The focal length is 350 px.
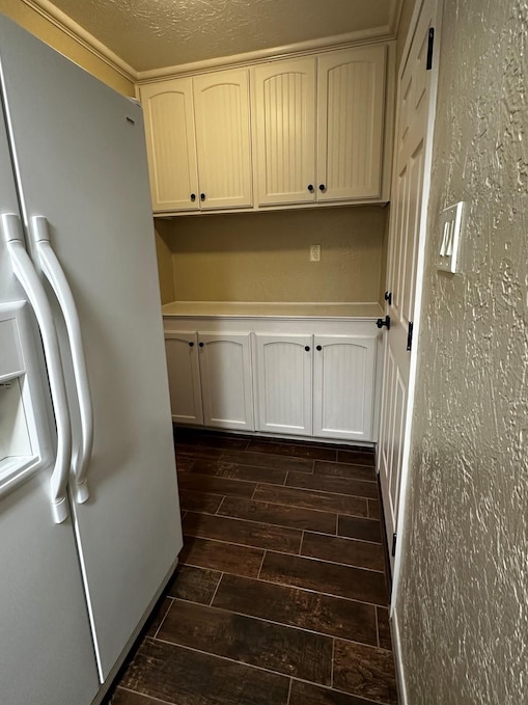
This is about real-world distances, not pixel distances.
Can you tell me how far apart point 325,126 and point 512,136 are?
6.34 ft

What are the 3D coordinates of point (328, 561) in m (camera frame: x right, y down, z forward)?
(0.28, 0.91, 1.62)

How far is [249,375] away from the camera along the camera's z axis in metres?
2.46

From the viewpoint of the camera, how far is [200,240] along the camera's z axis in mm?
2802

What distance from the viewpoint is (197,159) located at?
230 centimetres

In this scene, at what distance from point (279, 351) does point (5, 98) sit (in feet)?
6.10

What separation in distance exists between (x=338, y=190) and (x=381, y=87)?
576 millimetres

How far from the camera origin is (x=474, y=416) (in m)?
0.59

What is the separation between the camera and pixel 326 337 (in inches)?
88.6

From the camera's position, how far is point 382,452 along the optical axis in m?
2.01

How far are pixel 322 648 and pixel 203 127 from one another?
9.02ft

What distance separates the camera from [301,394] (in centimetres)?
241

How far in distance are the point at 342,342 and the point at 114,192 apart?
1.59m

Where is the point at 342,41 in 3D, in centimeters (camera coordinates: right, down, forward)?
(45, -178, 191)

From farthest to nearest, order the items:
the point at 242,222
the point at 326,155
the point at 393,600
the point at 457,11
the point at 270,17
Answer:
the point at 242,222
the point at 326,155
the point at 270,17
the point at 393,600
the point at 457,11

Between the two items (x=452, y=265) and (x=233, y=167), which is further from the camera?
(x=233, y=167)

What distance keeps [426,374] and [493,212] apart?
0.51m

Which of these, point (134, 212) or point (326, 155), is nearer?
point (134, 212)

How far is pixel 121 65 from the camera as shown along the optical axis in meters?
2.08

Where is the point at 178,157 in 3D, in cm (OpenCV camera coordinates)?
(-59, -135, 233)

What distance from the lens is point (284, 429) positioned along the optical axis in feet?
8.25

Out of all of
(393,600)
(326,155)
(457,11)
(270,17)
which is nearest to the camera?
(457,11)

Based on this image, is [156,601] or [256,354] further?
[256,354]
